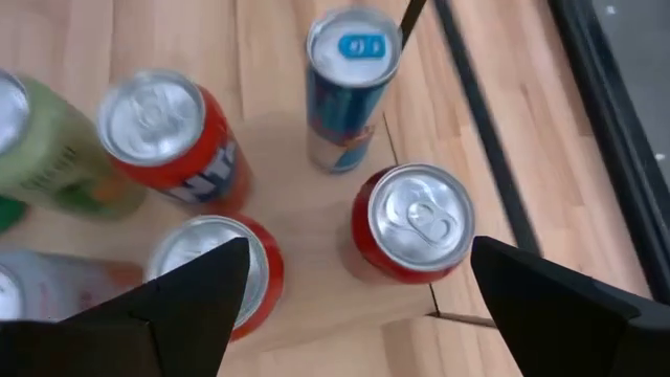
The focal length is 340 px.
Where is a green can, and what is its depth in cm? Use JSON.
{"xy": [59, 174], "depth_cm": 19.5}
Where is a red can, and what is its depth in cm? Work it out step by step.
Pixel: (163, 129)
Opposite edges: (155, 189), (205, 89)
Size in the image = sqrt((205 - 155)^2 + (189 - 89)^2) = 112 px
Actual size ≈ 6.0 cm
Depth = focal length * actual size / size in the image = 340 * 6.0 / 112 = 18.2 cm
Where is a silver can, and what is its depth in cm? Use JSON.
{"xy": [54, 286], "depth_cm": 16.4}
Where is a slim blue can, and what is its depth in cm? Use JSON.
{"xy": [354, 40], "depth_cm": 18.1}
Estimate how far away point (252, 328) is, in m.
0.161
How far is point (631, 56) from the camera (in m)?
1.504
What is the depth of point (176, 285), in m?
0.072
